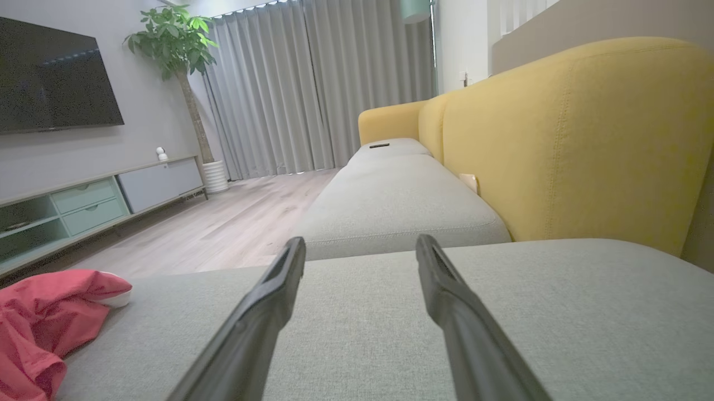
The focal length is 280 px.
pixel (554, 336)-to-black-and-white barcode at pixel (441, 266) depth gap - no black-and-white barcode visible
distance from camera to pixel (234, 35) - 3.39 metres
